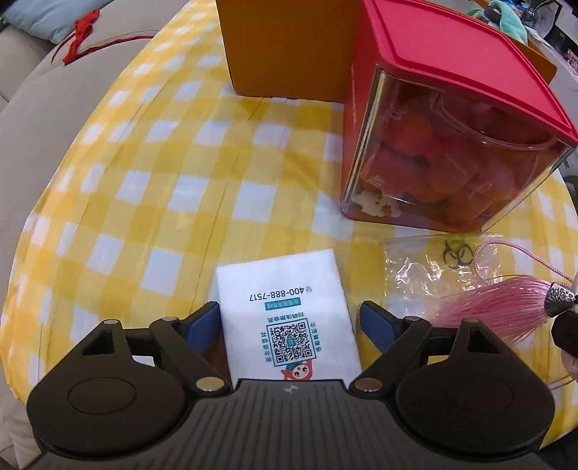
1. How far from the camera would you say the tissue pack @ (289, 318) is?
14.4 centimetres
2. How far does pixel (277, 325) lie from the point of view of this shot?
14.1 centimetres
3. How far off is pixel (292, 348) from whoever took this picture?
13.3 centimetres
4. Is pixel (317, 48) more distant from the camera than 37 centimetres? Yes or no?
No
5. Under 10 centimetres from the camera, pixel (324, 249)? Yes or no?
No
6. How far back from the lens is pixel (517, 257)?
16.4 centimetres
